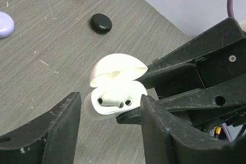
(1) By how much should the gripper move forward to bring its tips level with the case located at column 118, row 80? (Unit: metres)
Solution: around 0.014 metres
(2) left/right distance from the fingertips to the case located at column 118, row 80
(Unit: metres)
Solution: right by 0.006 metres
